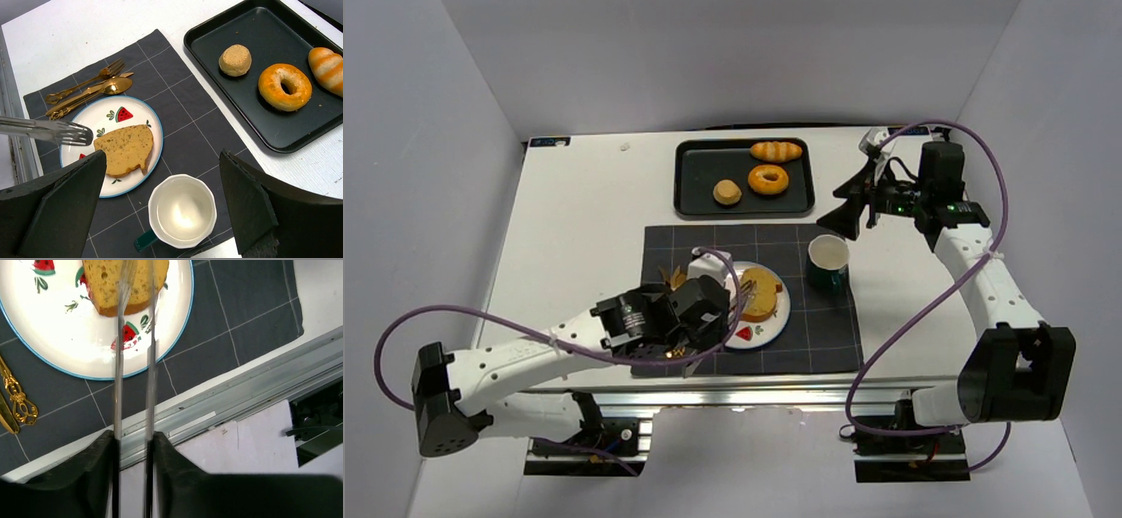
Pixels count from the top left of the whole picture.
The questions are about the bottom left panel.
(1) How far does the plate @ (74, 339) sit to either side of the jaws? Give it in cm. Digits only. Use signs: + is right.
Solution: -7.1
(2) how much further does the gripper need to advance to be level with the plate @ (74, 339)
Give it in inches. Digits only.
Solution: 5.6
